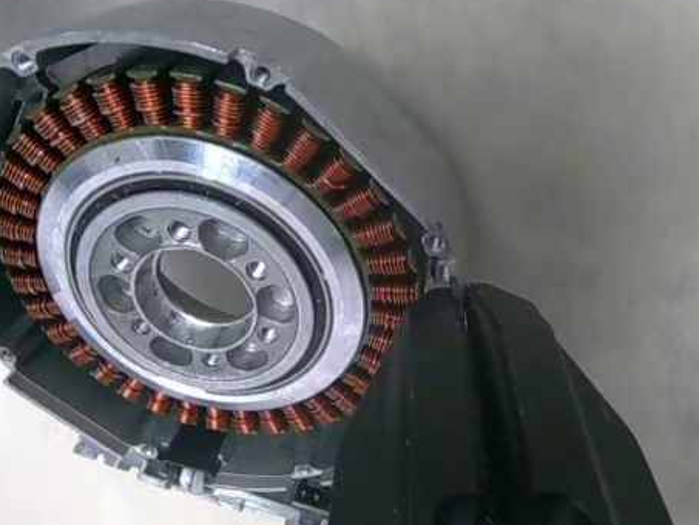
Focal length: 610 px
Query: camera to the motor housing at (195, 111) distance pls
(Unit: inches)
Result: Roughly 3.7in.
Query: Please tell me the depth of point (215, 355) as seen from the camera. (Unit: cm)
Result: Roughly 11.9cm.
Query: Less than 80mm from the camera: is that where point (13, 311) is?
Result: No.
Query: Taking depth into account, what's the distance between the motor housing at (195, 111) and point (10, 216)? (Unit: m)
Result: Roughly 0.047m.
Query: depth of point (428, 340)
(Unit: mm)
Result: Roughly 74mm.
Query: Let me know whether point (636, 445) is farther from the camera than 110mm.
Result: No.
